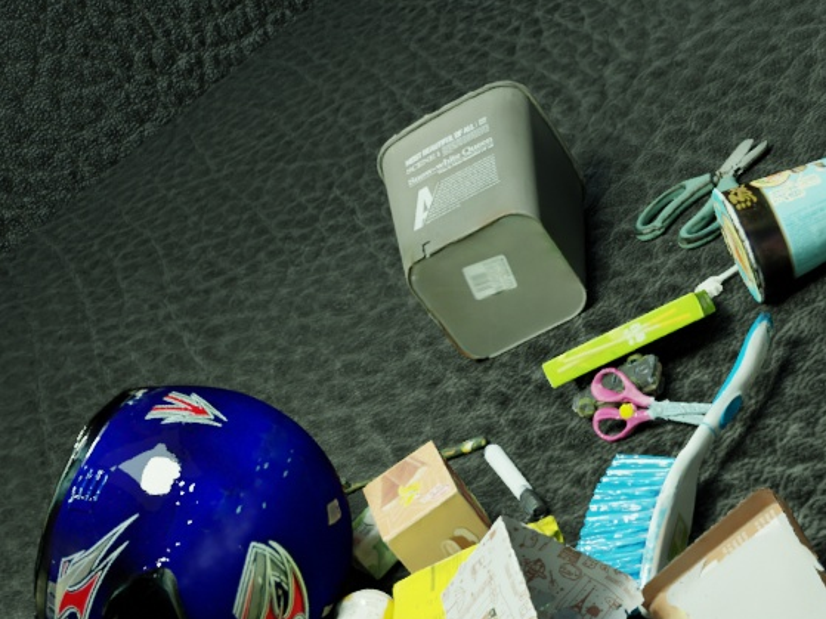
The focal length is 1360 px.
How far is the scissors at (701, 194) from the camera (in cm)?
143.4
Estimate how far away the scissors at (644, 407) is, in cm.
118.3
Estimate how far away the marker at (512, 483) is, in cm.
124.3
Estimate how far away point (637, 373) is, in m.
1.22
